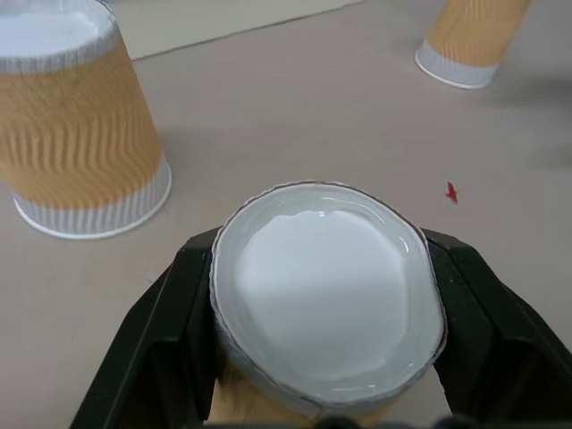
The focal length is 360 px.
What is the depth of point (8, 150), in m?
0.13
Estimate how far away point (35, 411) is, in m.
0.12
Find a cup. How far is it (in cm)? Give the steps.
Pixel: (461, 54)
Edges: (439, 17), (505, 51)
Apparent span = √((505 - 439)² + (51 - 17)²) = 74 px
True span ≈ 6.1 cm
Depth = focal length × true span / apparent span = 360 × 6.1 / 74 = 29.7 cm
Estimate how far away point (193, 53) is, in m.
0.28
